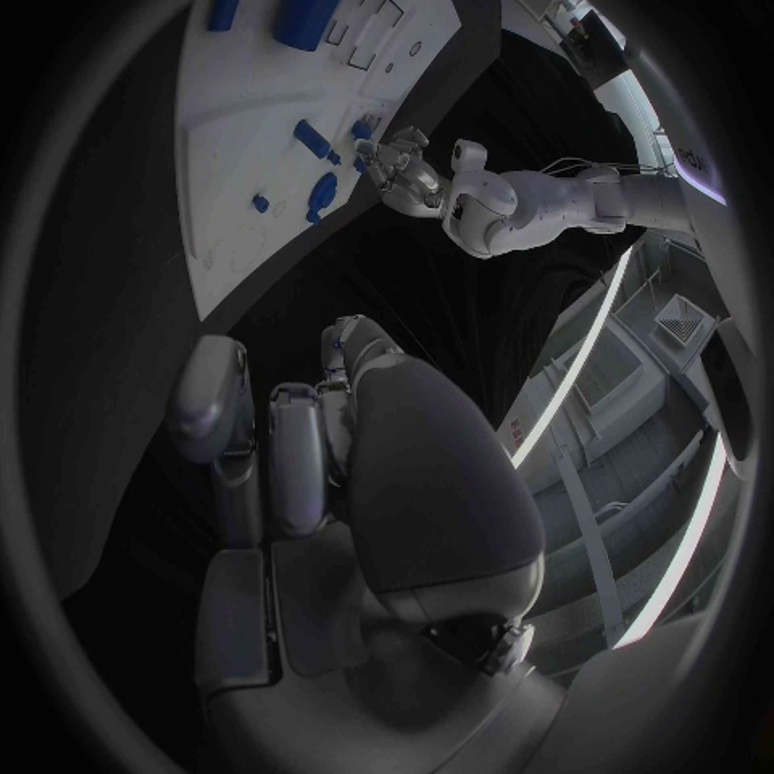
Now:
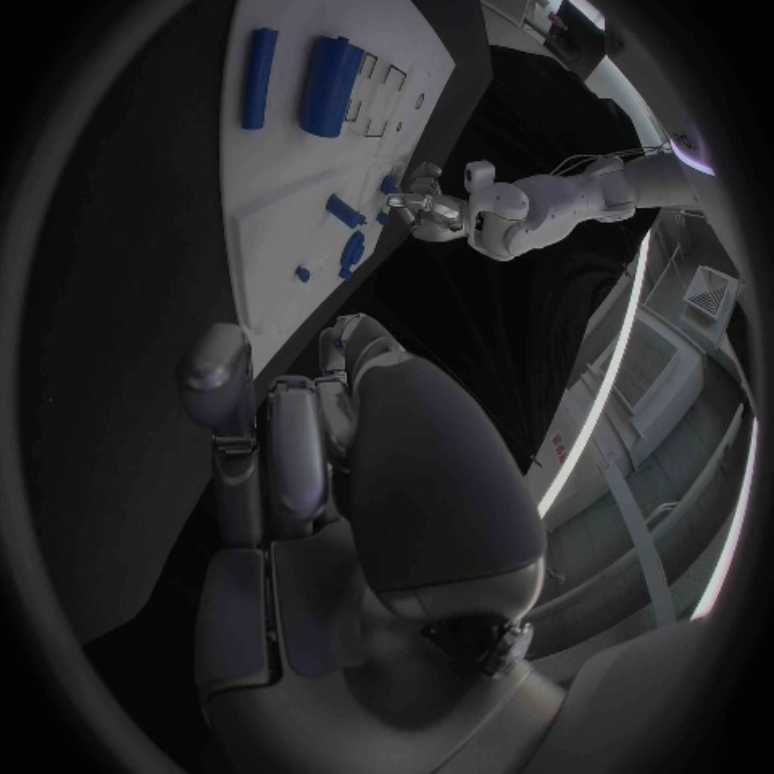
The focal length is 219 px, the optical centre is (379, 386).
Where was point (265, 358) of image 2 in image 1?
[217, 297]
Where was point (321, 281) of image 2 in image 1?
[284, 219]
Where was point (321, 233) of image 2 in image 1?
[287, 161]
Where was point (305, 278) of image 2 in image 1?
[263, 208]
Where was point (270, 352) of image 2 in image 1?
[222, 290]
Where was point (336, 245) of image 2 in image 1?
[304, 181]
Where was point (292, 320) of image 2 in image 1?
[249, 257]
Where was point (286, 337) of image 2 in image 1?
[241, 276]
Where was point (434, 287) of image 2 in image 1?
[408, 251]
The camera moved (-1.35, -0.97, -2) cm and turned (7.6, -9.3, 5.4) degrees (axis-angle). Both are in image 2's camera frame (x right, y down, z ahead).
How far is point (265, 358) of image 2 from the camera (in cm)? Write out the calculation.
Same point in image 1: (217, 297)
Lens distortion: too large to triangulate
Estimated depth: about 30.0 cm
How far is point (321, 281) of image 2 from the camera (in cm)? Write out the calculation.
Same point in image 1: (284, 219)
Lens distortion: too large to triangulate
Estimated depth: about 34.0 cm
